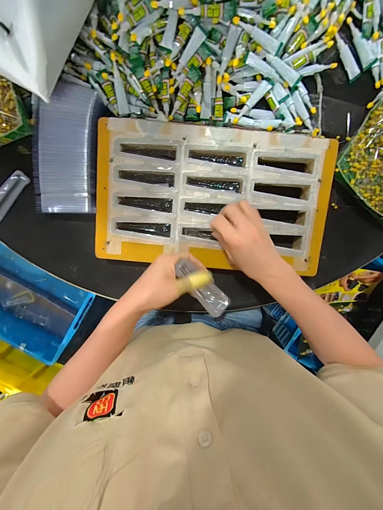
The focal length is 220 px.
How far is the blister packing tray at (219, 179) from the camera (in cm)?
38.8
